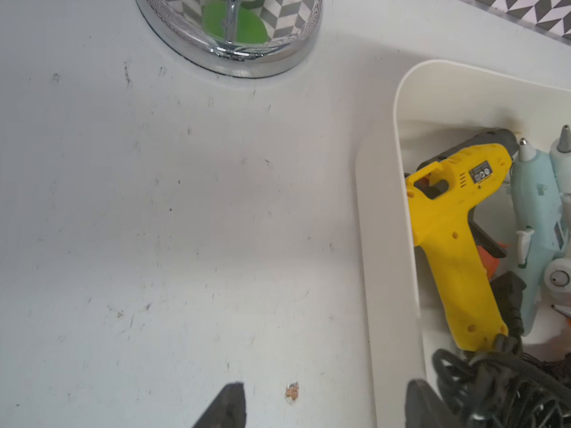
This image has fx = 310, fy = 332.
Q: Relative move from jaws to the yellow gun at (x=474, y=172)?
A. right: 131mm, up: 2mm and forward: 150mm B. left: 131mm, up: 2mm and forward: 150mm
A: A. right: 131mm, up: 2mm and forward: 150mm
